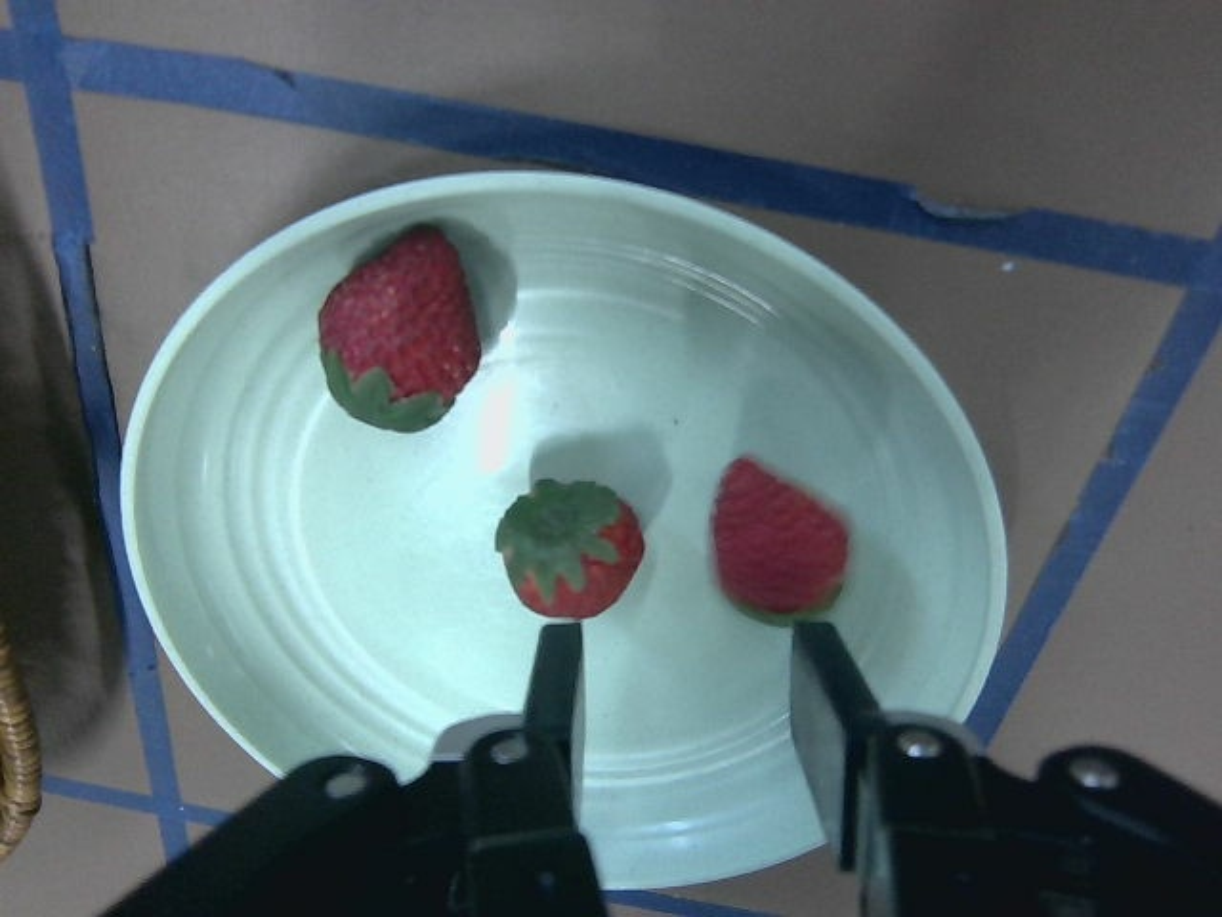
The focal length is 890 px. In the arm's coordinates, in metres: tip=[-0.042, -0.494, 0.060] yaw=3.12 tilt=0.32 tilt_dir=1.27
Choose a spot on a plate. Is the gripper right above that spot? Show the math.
Plate: at (333, 606)
Where the gripper would land: (701, 509)
Error right in the picture ≈ -0.092 m
Error up in the picture ≈ -0.032 m
Picture right, in the arm's axes = (cos(yaw), sin(yaw)) = (cos(3.12), sin(3.12)) = (-1.000, 0.022)
Picture up, in the arm's axes = (-sin(yaw), cos(yaw)) = (-0.022, -1.000)
Move = error right * picture right + error up * picture up = -0.092 * (-1.000, 0.022) + (-0.032) * (-0.022, -1.000) = (0.093, 0.030) m
Target = tip + move = (-0.042, -0.494) + (0.093, 0.030) = (0.051, -0.464) m
Length of the move = sqrt(0.093^2 + 0.030^2) = 0.098 m
Lined up (within 0.02 m)? 0.098 >= 0.02, so no
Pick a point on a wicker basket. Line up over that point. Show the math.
Wicker basket: at (20, 736)
Where the gripper would land: (701, 509)
Error right in the picture ≈ -0.170 m
Error up in the picture ≈ -0.059 m
Picture right, in the arm's axes = (cos(yaw), sin(yaw)) = (cos(3.12), sin(3.12)) = (-1.000, 0.022)
Picture up, in the arm's axes = (-sin(yaw), cos(yaw)) = (-0.022, -1.000)
Move = error right * picture right + error up * picture up = -0.170 * (-1.000, 0.022) + (-0.059) * (-0.022, -1.000) = (0.171, 0.055) m
Target = tip + move = (-0.042, -0.494) + (0.171, 0.055) = (0.129, -0.439) m
Length of the move = sqrt(0.171^2 + 0.055^2) = 0.180 m
Lined up to begin with (within 0.02 m)? 0.180 >= 0.02, so no
